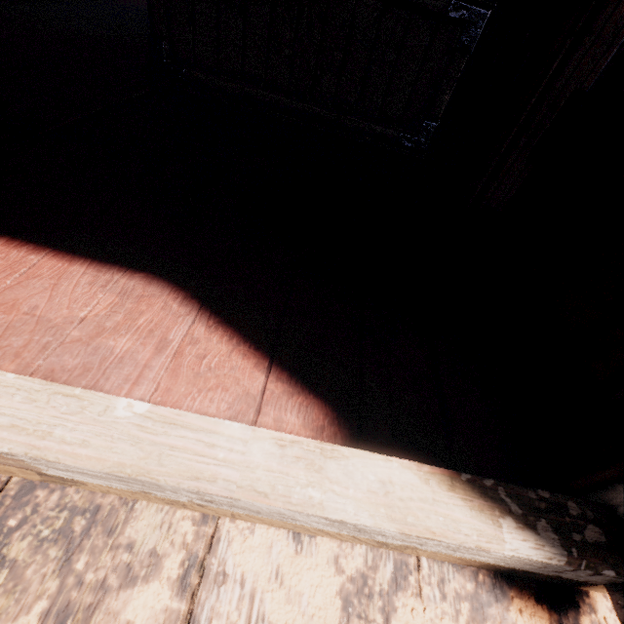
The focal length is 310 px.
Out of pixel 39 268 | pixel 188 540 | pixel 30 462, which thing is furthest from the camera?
pixel 39 268

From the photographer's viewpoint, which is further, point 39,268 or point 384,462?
point 39,268

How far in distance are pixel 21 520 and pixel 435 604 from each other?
833 mm

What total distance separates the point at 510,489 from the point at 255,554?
1.75ft

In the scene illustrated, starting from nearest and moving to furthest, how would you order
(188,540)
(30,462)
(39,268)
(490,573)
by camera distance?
(30,462), (188,540), (490,573), (39,268)

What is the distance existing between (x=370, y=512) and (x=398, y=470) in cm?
10

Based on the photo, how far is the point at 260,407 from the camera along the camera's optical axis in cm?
74

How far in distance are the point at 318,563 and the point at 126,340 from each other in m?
0.67

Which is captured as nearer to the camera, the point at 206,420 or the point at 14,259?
the point at 206,420

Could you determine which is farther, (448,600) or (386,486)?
(448,600)

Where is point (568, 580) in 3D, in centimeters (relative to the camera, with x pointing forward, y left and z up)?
(69, -57, -60)

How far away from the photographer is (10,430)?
514mm

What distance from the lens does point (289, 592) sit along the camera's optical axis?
60cm

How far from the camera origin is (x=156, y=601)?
21.9 inches

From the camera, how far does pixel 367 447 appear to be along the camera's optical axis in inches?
28.6

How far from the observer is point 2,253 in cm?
88

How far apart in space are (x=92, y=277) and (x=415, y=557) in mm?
1092

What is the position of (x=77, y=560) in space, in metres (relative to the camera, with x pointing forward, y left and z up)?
(0.57, 0.43, -0.45)

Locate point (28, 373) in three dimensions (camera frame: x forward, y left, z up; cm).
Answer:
(67, 61, -13)

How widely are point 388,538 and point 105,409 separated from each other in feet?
1.91

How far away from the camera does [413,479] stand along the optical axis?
0.60 meters

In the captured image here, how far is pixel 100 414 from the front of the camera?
56 cm

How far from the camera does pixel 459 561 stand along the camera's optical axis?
2.25ft
